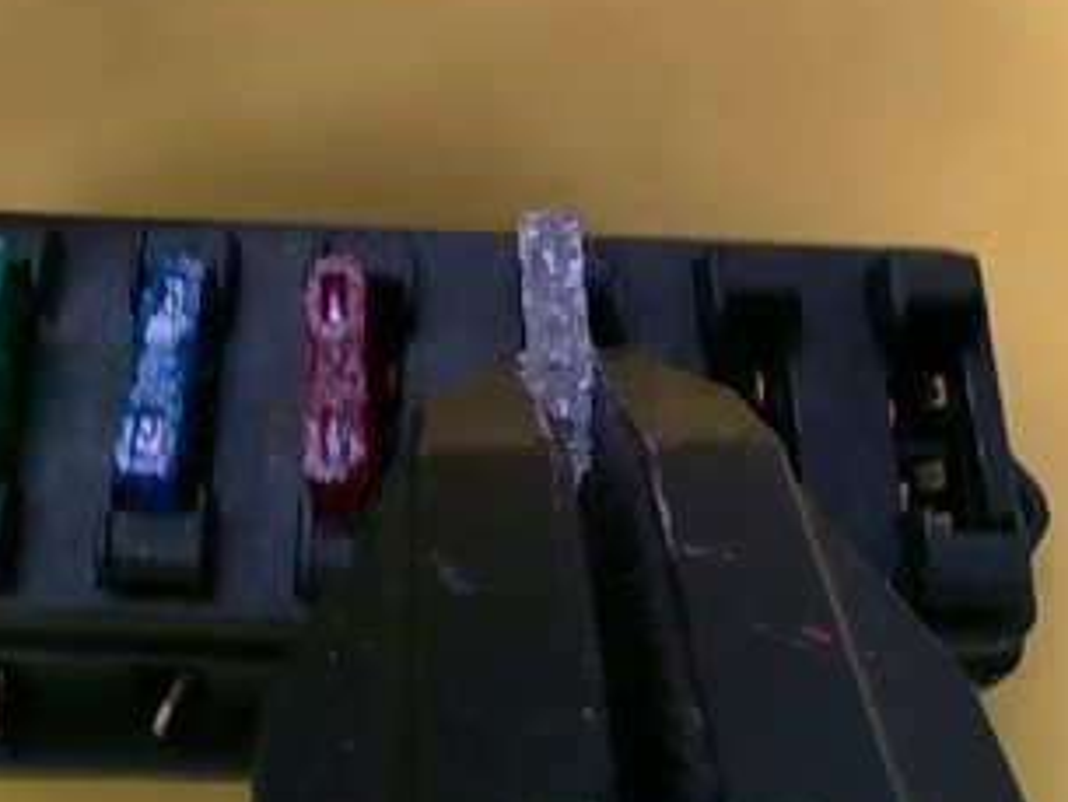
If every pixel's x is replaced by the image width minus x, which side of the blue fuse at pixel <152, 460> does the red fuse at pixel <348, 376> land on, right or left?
left
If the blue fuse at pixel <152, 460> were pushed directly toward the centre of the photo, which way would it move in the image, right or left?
right
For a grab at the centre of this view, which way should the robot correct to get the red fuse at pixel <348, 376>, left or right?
left
